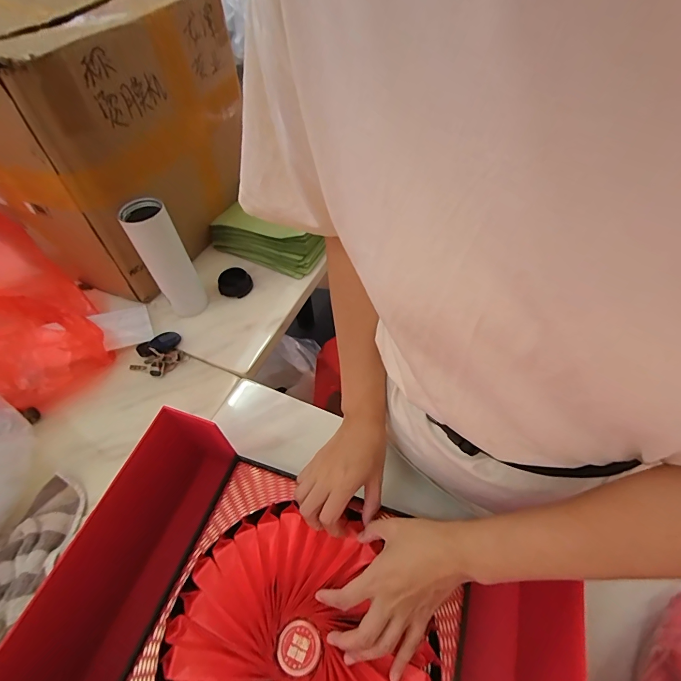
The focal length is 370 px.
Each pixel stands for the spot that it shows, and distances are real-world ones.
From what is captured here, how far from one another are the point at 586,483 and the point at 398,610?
0.668 feet

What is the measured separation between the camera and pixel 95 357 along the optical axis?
0.627 meters

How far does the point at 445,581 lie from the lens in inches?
13.27

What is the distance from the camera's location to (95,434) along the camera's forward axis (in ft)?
1.890

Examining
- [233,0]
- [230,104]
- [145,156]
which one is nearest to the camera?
[145,156]

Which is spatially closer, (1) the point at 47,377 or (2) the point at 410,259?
(2) the point at 410,259

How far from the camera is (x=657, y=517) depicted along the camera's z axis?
24.2 centimetres

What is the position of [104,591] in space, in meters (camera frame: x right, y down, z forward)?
(-0.255, 0.271, 0.403)

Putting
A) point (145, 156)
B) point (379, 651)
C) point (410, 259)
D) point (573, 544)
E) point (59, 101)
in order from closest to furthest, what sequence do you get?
point (410, 259) → point (573, 544) → point (379, 651) → point (59, 101) → point (145, 156)

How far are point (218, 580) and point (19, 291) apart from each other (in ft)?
2.226

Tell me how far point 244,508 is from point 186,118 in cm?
64.2

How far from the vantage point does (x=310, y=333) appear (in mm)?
1664

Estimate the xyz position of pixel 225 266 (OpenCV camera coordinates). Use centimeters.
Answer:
(-24.2, -15.6, 78.5)

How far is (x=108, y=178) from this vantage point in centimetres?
57.0

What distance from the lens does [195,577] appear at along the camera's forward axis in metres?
0.401

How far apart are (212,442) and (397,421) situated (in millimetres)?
257

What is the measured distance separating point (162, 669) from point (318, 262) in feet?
2.117

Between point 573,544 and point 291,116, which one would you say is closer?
point 291,116

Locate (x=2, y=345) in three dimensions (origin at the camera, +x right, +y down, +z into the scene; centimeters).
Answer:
(-54.6, 0.7, 60.4)

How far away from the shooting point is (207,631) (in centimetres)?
37.1

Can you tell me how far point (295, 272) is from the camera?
770mm

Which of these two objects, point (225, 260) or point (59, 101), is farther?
point (225, 260)
